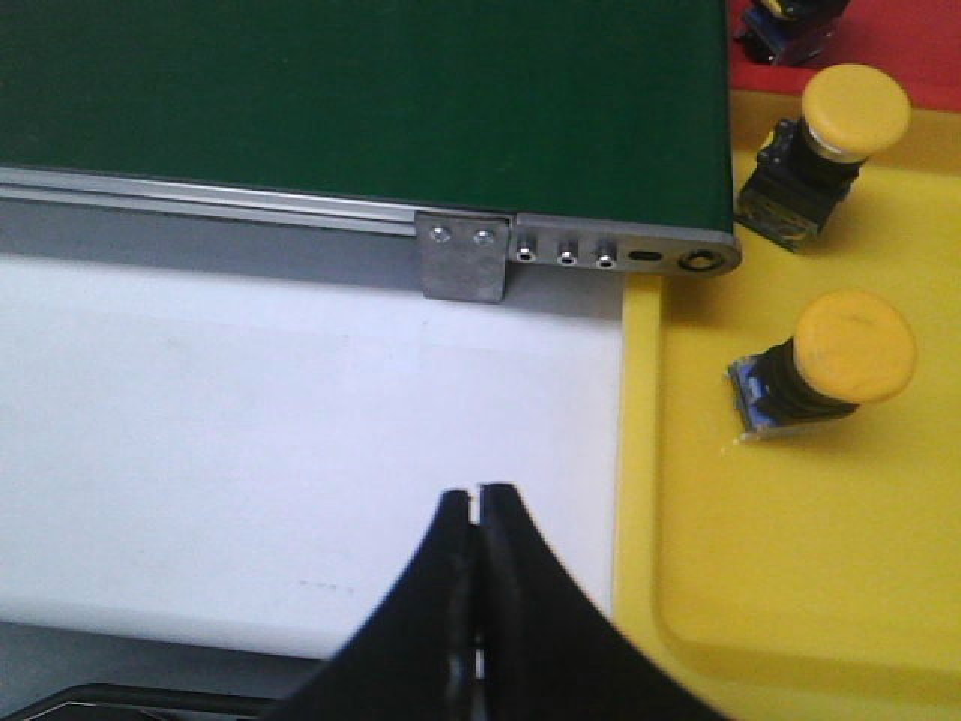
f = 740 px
Query: What's the yellow button at x=856, y=352's width, in inches?
Result: 1.4
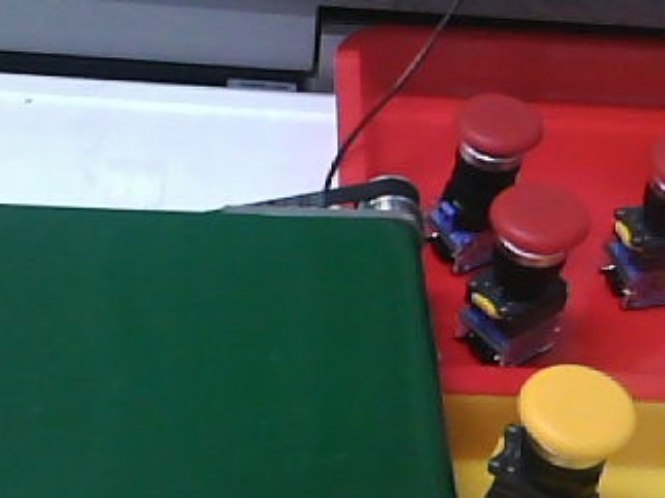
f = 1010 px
Query: What's the red button at x=497, y=124's width, in inches?
Result: 1.4
